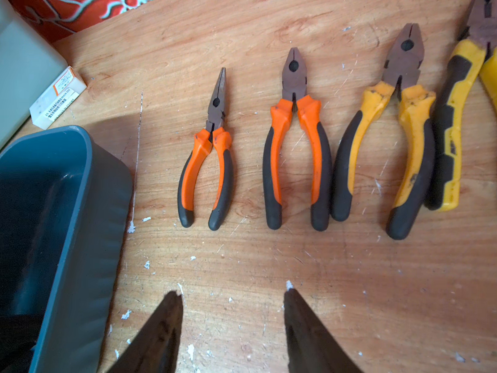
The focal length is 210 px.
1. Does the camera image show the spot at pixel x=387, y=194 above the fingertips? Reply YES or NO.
YES.
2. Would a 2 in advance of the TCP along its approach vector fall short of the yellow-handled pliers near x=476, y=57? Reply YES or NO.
YES
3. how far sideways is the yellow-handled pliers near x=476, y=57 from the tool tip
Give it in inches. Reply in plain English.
7.0 in to the right to line up with the yellow-handled pliers near x=476, y=57.
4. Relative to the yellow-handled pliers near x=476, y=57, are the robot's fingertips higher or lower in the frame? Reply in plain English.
The robot's fingertips are lower in the frame.
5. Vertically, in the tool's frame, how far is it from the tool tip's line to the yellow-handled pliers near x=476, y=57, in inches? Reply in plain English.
Jog 3.8 in up.
